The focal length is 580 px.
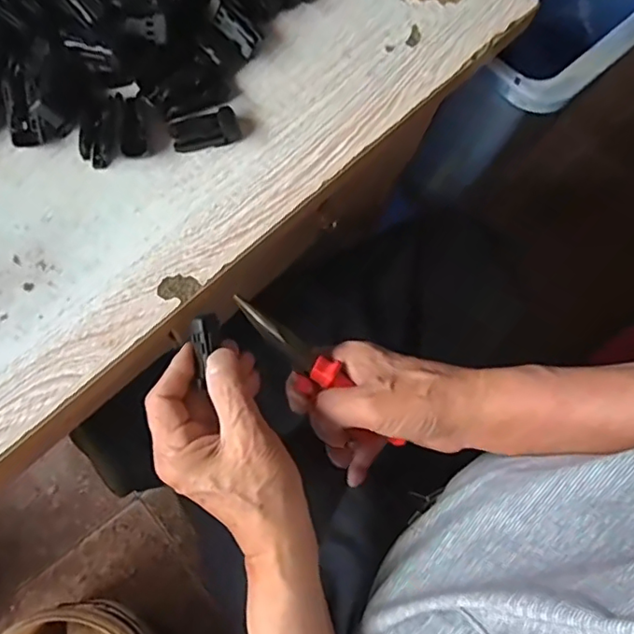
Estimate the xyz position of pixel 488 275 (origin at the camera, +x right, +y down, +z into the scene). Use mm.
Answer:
(166, -36, 599)

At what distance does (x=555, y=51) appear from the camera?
2.913ft

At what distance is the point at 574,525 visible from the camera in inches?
12.28

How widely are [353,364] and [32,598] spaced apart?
3.034 ft

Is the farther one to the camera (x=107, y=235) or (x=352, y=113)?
(x=352, y=113)

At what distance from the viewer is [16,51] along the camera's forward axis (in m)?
0.387

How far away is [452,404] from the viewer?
363 millimetres

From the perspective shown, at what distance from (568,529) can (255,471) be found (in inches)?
6.74

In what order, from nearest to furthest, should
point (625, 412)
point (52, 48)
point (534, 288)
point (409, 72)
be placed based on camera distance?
point (625, 412) < point (52, 48) < point (409, 72) < point (534, 288)

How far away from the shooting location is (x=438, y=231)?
1.930 feet

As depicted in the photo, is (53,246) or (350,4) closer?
(53,246)

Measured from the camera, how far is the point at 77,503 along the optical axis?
1013 millimetres

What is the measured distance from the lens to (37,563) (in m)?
0.966

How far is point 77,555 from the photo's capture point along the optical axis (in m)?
0.982

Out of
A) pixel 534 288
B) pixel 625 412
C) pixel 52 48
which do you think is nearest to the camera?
pixel 625 412

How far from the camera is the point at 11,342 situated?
0.350m

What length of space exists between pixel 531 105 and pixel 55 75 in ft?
1.209

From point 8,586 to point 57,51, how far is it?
0.954m

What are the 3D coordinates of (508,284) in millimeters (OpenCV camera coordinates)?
(187, -28, 603)

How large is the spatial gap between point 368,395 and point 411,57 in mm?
250

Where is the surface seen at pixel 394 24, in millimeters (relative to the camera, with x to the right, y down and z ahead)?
(53, -207, 455)
